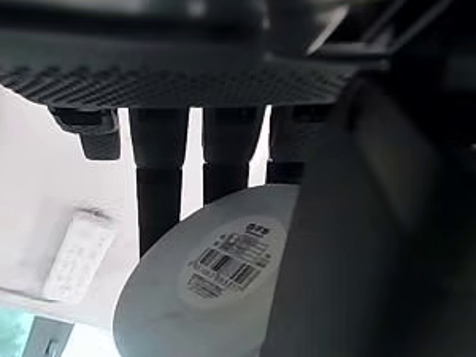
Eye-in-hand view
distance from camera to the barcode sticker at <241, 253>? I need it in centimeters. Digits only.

11.9

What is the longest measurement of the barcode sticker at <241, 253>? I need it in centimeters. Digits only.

3.2

